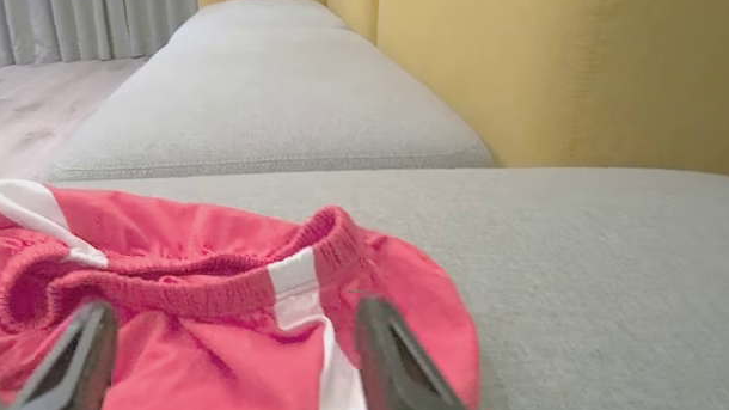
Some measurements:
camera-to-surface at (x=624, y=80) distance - 675 millimetres.
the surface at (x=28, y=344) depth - 225 millimetres.
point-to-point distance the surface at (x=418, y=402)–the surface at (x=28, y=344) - 206 millimetres.
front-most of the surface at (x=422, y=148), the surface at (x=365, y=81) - The surface at (x=422, y=148).
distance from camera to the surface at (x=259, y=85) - 890 millimetres.
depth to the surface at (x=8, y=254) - 251 millimetres.
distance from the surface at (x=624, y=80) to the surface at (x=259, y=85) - 464 millimetres.
